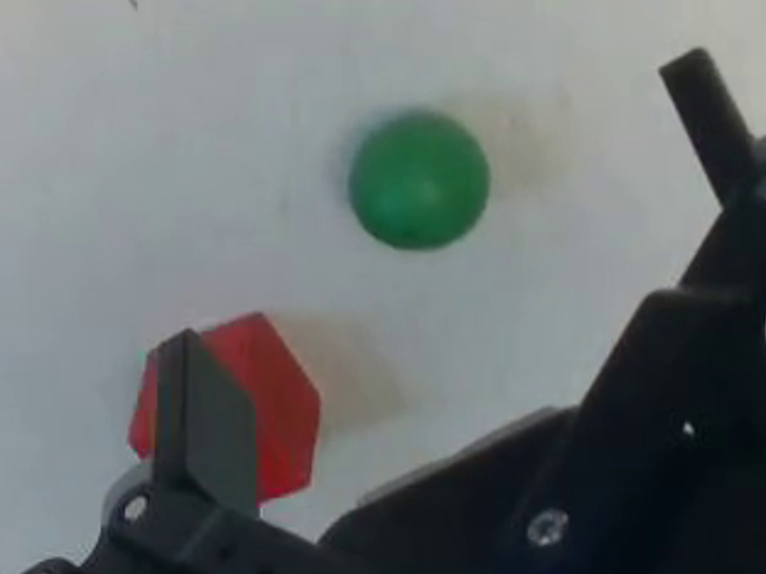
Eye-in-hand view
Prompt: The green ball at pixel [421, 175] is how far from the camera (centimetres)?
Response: 45.2

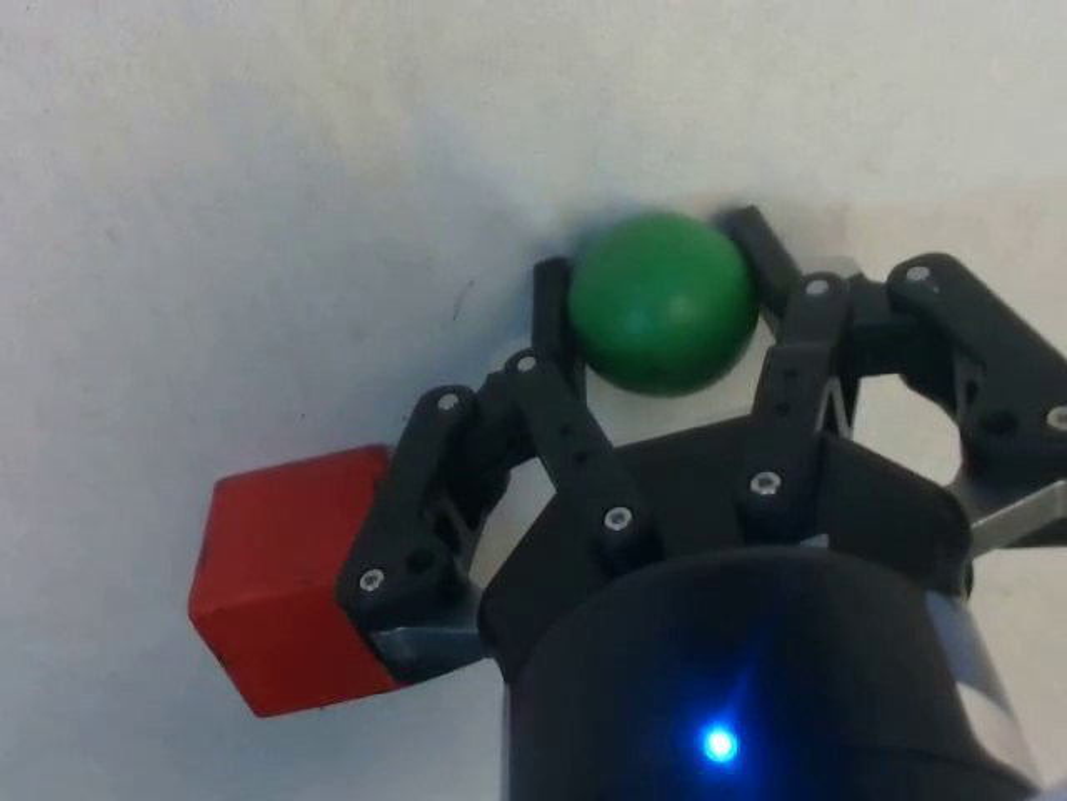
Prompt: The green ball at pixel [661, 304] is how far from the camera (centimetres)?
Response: 22.1

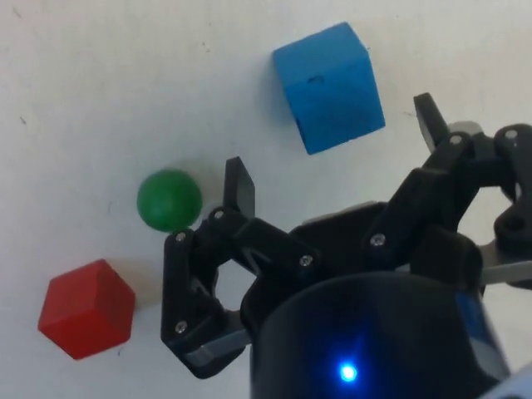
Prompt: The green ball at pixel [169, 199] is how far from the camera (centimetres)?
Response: 33.2

